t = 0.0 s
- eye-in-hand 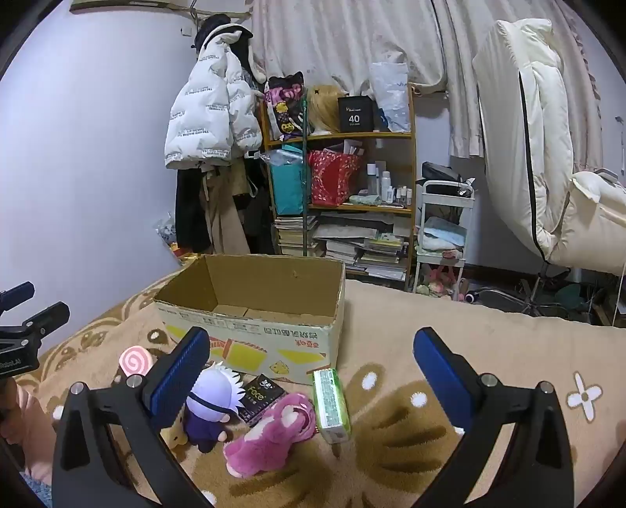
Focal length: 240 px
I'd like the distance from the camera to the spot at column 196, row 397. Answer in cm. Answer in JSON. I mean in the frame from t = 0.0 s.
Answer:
{"answer_cm": 20.6}
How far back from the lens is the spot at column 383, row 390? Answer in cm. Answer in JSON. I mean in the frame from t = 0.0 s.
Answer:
{"answer_cm": 26.1}
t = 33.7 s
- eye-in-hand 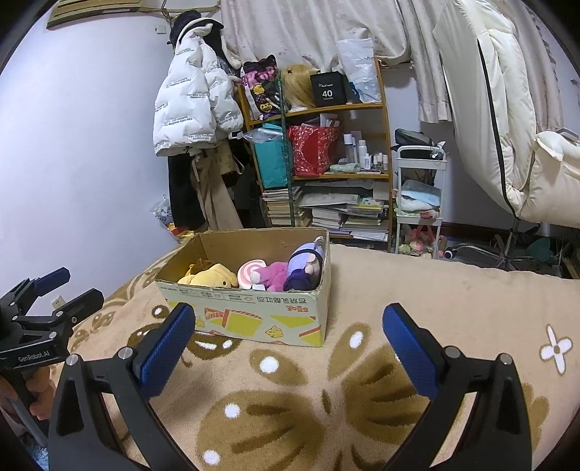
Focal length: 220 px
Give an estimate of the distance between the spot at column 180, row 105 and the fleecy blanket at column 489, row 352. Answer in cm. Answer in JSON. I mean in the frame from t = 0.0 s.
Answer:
{"answer_cm": 126.5}
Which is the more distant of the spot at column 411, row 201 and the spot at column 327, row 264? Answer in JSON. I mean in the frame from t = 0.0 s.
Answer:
{"answer": "spot at column 411, row 201"}
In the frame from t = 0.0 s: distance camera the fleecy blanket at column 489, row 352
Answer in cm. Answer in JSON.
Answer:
{"answer_cm": 27.6}
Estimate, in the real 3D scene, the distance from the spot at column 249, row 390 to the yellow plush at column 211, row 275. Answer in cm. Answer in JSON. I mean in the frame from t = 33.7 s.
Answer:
{"answer_cm": 19.5}
